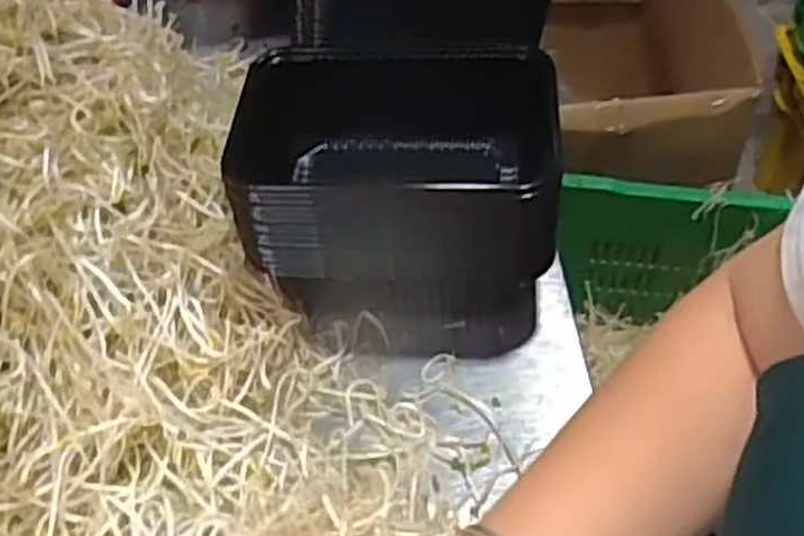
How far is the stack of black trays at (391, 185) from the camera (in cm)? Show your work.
Edge pixels: (223, 180), (562, 180)
True span ≈ 20.4 cm
Span in pixels = 562 - 223 = 339 px
Focal length ≈ 880 px
Distance from the camera = focal length × true span / span in pixels = 880 × 20.4 / 339 = 53.0 cm
